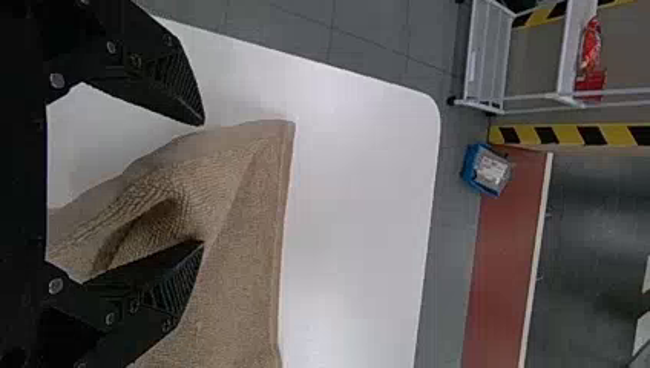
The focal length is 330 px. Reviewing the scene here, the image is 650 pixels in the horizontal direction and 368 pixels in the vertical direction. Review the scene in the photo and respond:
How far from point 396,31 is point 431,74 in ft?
0.970

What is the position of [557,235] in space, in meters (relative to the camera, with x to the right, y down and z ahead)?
(1.927, 0.439, 2.731)

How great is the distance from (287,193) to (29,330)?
0.206 metres

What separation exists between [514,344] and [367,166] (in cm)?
273.8

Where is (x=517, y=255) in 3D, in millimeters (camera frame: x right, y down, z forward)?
(1354, 512, 2322)

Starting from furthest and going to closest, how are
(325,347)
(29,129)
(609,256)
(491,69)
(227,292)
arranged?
(609,256) > (491,69) > (325,347) > (227,292) > (29,129)

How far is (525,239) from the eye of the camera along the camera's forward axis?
2.364 meters

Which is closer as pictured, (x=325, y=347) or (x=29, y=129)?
(x=29, y=129)

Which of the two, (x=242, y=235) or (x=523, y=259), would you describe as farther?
(x=523, y=259)

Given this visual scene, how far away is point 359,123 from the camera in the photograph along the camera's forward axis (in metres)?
0.336

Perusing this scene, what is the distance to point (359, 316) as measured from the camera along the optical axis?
36.6 centimetres

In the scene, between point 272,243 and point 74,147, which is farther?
point 272,243

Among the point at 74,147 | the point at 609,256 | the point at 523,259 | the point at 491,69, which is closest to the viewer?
the point at 74,147

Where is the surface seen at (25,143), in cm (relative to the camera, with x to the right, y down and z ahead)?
(-8.1, -1.1, 8.9)

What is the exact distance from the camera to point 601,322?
3688mm

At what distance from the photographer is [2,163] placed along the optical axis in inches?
3.37

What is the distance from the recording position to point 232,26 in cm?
106.4

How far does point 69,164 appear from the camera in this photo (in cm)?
20.6

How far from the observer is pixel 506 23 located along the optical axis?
1.785 m

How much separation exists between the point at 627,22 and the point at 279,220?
1.984 m

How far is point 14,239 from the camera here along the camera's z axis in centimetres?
8.7

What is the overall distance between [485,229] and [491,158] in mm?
511

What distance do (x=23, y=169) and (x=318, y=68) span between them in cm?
24.8
